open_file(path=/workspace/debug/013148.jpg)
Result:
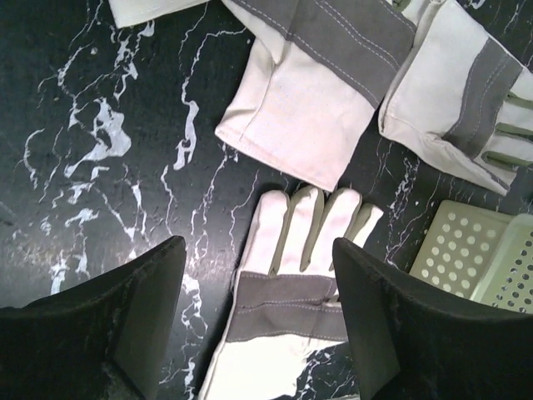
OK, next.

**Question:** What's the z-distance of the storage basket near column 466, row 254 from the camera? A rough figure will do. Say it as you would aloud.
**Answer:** Fourteen inches.

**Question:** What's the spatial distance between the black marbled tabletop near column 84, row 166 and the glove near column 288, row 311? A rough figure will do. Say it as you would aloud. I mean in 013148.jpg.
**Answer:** Ten inches.

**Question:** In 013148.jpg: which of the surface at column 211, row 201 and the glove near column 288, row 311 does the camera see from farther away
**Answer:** The glove near column 288, row 311.

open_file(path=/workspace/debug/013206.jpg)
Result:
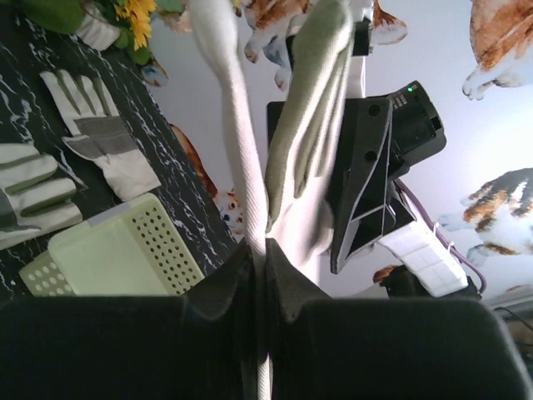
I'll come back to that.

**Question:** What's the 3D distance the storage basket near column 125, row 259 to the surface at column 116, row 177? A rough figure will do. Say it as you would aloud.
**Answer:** Six inches.

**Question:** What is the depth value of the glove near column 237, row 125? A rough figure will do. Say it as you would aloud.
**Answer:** Five inches.

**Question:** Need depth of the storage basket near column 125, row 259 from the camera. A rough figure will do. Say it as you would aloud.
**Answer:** Twenty-one inches.

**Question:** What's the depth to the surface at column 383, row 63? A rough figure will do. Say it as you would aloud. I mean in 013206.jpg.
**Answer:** Twenty-eight inches.

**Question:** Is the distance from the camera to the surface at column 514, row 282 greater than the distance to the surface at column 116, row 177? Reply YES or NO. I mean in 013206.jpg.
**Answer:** YES.

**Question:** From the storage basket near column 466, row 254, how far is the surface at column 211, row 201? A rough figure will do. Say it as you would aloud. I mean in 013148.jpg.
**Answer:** Eleven inches.

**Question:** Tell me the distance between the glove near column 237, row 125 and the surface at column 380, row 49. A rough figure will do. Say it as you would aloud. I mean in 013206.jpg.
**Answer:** Twenty-nine inches.

